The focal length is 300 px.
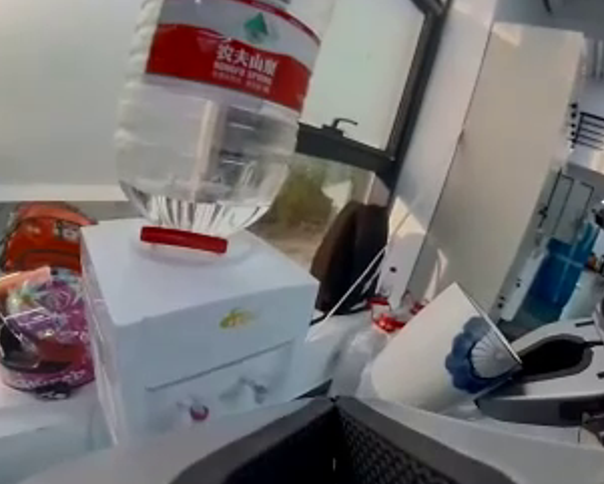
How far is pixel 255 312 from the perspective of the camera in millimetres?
399

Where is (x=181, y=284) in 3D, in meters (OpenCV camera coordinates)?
(-0.147, 0.051, 0.358)

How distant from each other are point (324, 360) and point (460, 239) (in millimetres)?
813

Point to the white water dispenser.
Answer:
(197, 328)

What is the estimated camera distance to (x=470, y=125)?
1211 mm

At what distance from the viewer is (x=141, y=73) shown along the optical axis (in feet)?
0.979

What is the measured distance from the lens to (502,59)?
107.4cm

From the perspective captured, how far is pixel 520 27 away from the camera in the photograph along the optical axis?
99.5 cm

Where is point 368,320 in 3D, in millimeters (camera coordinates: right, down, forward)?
(277, 333, 1234)

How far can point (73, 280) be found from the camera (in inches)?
24.01

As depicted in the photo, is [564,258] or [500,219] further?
[564,258]

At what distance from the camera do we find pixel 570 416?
0.143 m

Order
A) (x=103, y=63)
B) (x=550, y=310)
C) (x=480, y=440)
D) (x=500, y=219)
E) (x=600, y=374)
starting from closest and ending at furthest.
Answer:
(x=480, y=440), (x=600, y=374), (x=103, y=63), (x=500, y=219), (x=550, y=310)

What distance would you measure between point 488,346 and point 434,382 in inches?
1.72

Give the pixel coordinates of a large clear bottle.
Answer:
(225, 57)

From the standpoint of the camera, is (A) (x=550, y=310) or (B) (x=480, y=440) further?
(A) (x=550, y=310)

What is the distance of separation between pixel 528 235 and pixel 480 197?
31.0cm

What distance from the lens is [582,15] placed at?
148.9cm

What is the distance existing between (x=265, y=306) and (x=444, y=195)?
120.2 centimetres
